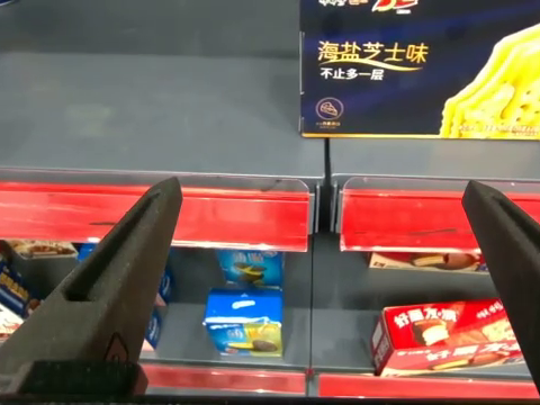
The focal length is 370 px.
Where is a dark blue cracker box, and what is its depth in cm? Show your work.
Location: (244, 311)
Edge pixels: (204, 322), (281, 322)
Span in the image = 281 - 204 = 77 px
Real span: about 9.3 cm
Distance = focal length * real span / span in the image = 370 * 9.3 / 77 = 44.7 cm
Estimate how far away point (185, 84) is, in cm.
28.4
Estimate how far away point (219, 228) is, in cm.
22.8
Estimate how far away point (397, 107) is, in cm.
22.0
